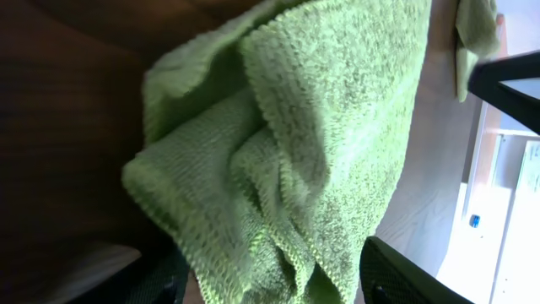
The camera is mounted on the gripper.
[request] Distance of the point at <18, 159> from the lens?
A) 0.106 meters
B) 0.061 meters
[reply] B
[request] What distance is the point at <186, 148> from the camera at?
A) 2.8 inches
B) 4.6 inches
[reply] A
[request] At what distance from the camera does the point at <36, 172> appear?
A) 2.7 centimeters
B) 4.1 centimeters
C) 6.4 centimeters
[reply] C
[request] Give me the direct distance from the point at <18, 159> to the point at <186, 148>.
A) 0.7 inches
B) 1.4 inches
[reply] B
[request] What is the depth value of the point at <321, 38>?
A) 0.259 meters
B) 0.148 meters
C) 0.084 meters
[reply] C
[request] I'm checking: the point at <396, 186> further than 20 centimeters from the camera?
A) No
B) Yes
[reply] B
